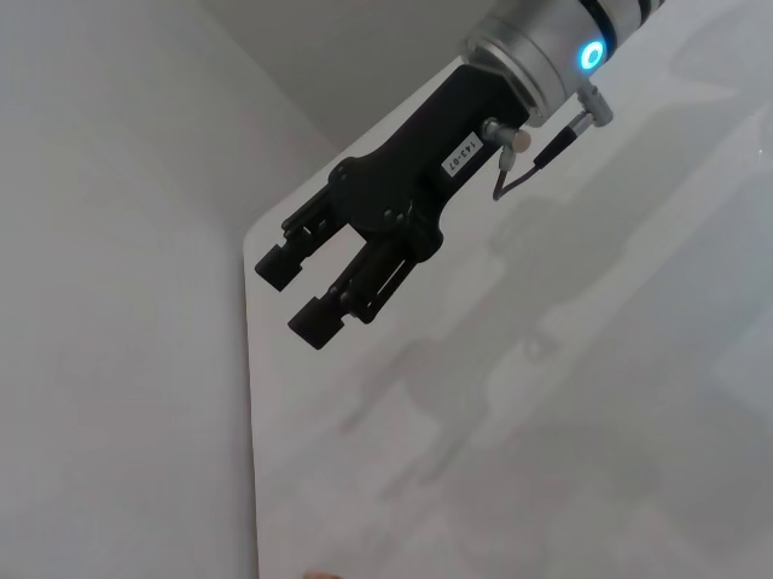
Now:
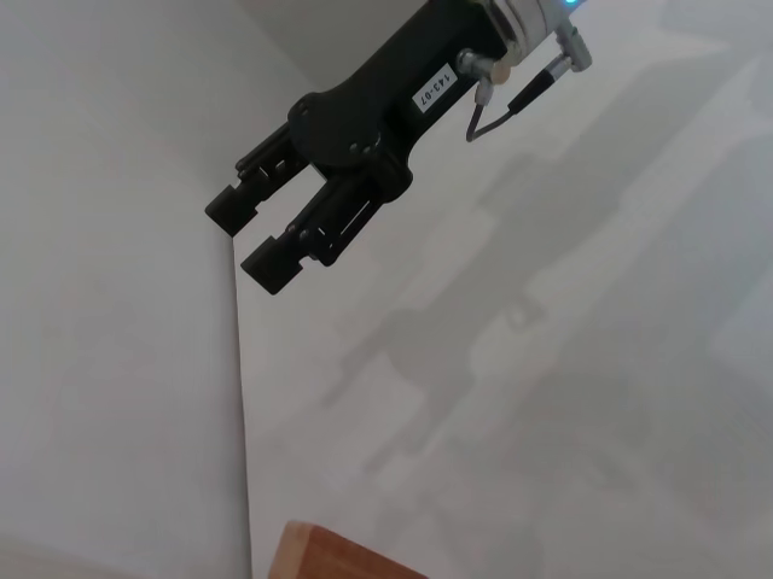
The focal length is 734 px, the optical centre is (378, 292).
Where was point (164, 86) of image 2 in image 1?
[188, 140]
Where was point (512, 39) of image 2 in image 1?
[533, 105]
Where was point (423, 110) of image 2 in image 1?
[451, 174]
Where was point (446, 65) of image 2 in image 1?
[472, 134]
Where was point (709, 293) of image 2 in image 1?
[728, 339]
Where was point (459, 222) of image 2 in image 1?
[479, 269]
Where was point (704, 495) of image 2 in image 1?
[732, 537]
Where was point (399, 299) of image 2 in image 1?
[422, 345]
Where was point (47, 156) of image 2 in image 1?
[81, 212]
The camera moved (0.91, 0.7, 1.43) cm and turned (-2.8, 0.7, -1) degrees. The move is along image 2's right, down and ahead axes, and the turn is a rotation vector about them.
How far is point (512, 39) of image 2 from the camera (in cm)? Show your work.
Match in image 1: (533, 105)
Lens distortion: small
Without the rotation = (533, 105) rotated by (2.8, -0.7, 1) degrees = (529, 70)
Disparity in y = 70 - 39 = 31 px
Pixels from centre = 70 - 292 = -222 px
Depth = (focal length · move down - pixels from centre · move ahead) / disparity = (734 · 0.7 - (-222) · 1.43) / 31 = (513.8 - (-317.46)) / 31 = 831.26 / 31 = 26.8 cm
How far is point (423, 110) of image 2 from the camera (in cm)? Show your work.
Match in image 1: (451, 174)
Lens distortion: small
Without the rotation = (451, 174) rotated by (2.8, -0.7, 1) degrees = (445, 138)
Disparity in y = 138 - 110 = 28 px
Pixels from centre = 138 - 292 = -154 px
Depth = (focal length · move down - pixels from centre · move ahead) / disparity = (734 · 0.7 - (-154) · 1.43) / 28 = (513.8 - (-220.22)) / 28 = 734.02 / 28 = 26.2 cm
